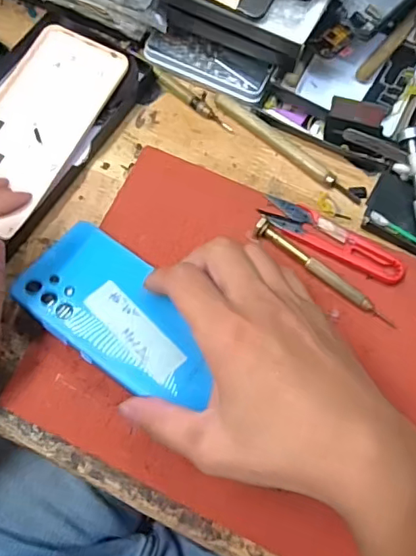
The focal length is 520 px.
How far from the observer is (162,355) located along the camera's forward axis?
0.316 metres

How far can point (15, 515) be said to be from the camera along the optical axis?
406mm

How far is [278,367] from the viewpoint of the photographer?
24.6 cm

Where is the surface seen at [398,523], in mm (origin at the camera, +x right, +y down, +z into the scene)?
(80, 103, 231)

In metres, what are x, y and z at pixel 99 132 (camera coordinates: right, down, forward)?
(-0.080, -0.107, 0.371)

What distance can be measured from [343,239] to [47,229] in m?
0.205

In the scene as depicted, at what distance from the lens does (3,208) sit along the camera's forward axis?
0.274 meters

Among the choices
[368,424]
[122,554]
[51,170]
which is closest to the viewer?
[368,424]

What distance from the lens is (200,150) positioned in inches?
14.88

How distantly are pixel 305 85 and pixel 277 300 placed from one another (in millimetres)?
183

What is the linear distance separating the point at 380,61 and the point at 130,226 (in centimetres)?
21.6

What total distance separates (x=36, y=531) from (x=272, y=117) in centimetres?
36.0

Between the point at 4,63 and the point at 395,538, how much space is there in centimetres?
38.7

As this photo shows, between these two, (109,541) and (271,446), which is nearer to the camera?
(271,446)

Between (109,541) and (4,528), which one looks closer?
(4,528)

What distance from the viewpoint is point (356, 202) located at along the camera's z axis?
36.6 centimetres

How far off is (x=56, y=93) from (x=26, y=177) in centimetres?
6.8

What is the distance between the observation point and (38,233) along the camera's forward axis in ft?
1.191

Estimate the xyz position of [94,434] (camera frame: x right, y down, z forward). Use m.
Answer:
(-0.070, 0.095, 0.327)

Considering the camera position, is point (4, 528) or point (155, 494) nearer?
point (155, 494)

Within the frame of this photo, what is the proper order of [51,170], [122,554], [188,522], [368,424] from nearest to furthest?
[368,424], [188,522], [51,170], [122,554]

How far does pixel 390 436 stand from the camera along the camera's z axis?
240 millimetres

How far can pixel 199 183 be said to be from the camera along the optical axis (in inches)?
14.53
